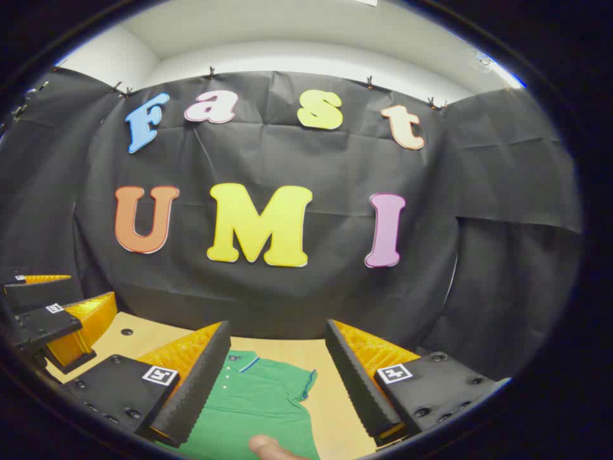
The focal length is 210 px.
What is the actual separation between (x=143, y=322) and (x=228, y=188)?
2.357ft

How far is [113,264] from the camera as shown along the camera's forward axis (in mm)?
556

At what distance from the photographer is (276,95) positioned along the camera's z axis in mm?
781

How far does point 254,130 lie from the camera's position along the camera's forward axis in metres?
0.75

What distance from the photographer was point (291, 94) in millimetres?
800

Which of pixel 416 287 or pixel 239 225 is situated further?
pixel 416 287

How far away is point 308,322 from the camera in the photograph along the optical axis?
723 millimetres

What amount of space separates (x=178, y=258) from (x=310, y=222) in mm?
507

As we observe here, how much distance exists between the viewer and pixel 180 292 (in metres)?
0.63

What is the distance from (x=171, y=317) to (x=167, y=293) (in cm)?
12.2

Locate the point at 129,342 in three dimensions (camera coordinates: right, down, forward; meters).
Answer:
(-0.580, 0.440, 0.388)

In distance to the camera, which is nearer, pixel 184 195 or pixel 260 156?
pixel 184 195

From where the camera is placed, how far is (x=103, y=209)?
0.55 meters

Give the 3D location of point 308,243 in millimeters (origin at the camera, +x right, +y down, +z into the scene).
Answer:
(9, 52, 719)

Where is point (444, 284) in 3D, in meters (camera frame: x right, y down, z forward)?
(0.689, 0.287, 0.807)

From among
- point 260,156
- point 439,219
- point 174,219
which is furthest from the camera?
point 439,219

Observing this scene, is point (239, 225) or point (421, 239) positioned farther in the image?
point (421, 239)

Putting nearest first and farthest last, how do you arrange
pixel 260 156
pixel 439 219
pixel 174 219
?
pixel 174 219, pixel 260 156, pixel 439 219

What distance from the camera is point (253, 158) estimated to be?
73.0 centimetres

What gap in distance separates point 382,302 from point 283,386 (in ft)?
1.76

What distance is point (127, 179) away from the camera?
1.966ft

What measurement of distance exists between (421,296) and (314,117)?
3.418 ft

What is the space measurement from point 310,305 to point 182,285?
0.49 meters
